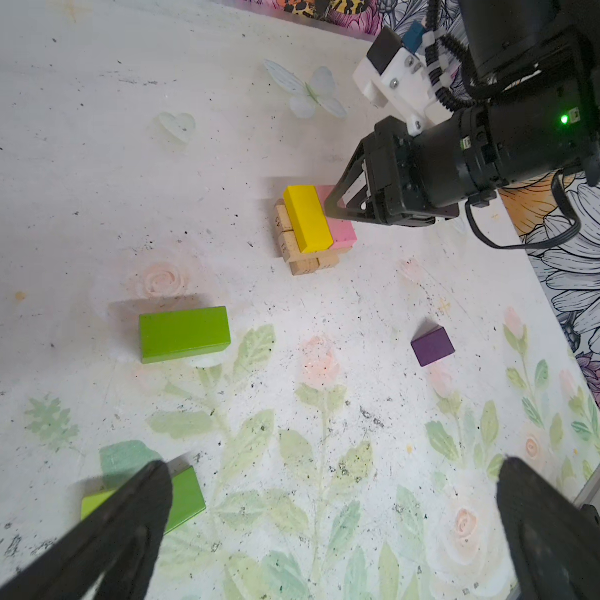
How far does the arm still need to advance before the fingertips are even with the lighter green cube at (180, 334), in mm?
146 mm forward.
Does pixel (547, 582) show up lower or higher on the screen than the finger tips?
In the photo, pixel (547, 582) appears lower than the finger tips.
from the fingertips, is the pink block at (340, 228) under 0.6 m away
Yes
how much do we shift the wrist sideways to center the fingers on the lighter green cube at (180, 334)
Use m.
Maybe 0.111 m to the left.
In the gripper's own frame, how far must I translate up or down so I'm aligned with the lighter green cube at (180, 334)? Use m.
Shift 0.050 m down.
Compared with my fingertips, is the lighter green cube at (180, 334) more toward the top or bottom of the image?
The lighter green cube at (180, 334) is nearer the top of the image than the fingertips.
